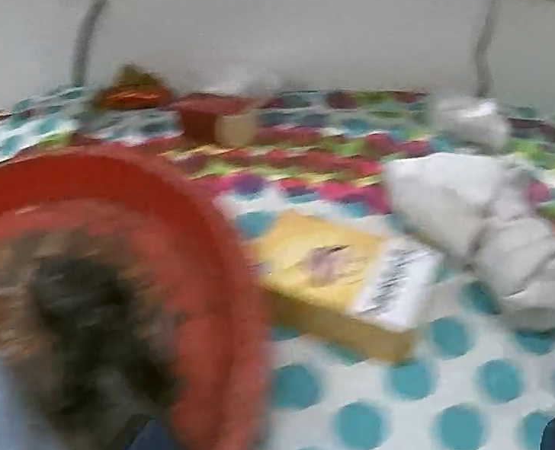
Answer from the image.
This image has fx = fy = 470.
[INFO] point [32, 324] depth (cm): 24
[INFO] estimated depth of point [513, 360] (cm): 20
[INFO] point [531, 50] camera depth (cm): 36
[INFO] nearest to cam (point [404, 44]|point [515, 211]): point [515, 211]
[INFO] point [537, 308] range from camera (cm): 20
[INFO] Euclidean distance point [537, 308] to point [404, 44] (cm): 27
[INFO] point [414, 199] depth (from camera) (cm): 26
